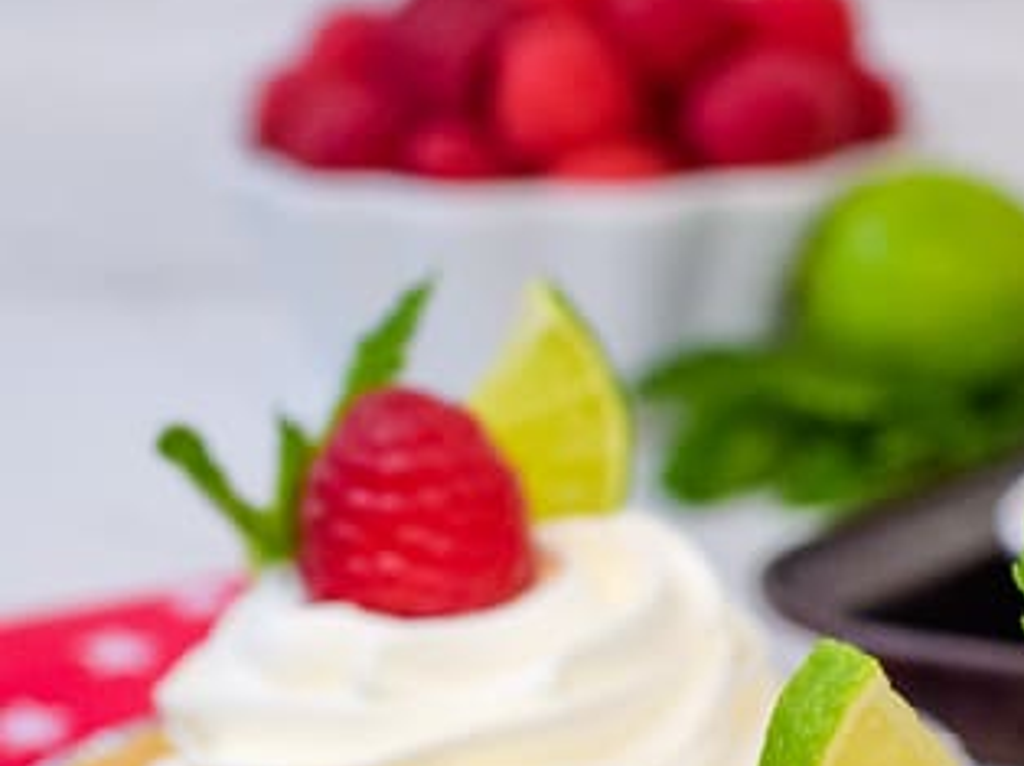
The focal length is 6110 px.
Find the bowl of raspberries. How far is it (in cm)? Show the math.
Position in the image: (565, 125)
Opposite edges: (246, 197), (878, 66)
Size in pixels = sqrt((878 - 246)^2 + (197 - 66)^2) = 645 px
Physical size: about 9.1 cm
Depth = focal length * physical size / size in pixels = 6110 * 9.1 / 645 = 86.2 cm
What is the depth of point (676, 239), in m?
0.86
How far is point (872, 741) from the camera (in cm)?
46.7
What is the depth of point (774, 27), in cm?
88.7
